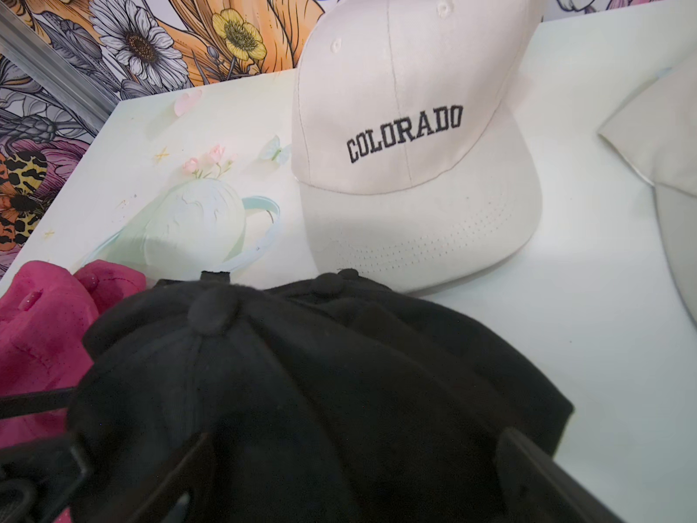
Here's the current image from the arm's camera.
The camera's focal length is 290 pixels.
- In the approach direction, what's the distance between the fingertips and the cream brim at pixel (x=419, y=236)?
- about 13.8 cm
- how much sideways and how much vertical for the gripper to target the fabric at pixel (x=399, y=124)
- 2.7 cm right / 8.4 cm up
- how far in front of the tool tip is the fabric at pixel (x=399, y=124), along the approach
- about 15.1 cm
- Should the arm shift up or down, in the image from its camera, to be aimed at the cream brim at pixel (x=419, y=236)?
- up
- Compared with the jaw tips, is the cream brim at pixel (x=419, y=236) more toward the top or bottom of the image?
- top
